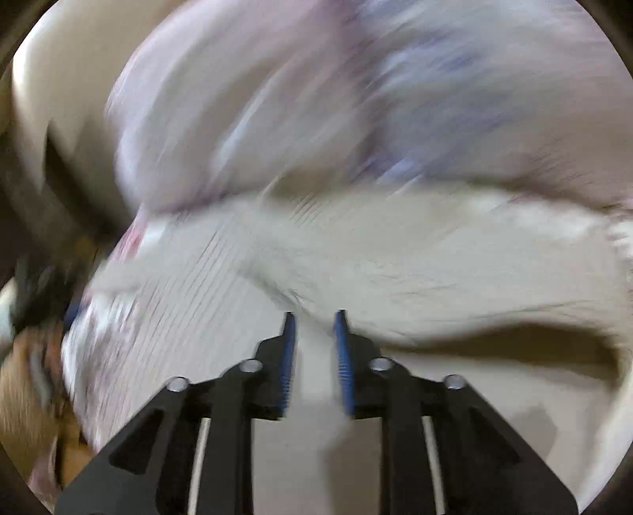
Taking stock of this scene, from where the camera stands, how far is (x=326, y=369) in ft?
0.622

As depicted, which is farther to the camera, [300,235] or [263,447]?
[300,235]

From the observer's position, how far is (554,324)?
0.145m

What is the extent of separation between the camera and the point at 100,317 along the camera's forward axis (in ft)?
1.167

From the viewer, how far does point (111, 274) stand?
437 millimetres

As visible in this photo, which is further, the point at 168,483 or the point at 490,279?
the point at 490,279

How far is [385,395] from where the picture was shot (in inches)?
2.54

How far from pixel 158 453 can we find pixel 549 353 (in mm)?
207

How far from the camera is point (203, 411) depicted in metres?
0.064

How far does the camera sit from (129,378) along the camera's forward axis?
0.808 ft

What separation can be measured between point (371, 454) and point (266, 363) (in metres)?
0.110

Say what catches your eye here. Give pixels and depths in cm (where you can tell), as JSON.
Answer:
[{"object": "beige cable-knit sweater", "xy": [396, 254]}, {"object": "blurred lilac mass", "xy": [317, 99], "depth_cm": 23.2}]

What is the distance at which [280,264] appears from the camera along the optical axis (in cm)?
27.9

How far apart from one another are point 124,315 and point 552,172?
21.05 inches

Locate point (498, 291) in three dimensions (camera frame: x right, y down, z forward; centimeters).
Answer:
(13.1, 1.3, 18.1)

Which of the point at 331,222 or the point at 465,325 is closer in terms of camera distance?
the point at 465,325

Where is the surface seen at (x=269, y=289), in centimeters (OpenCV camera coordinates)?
(-5.0, 1.4, 26.2)
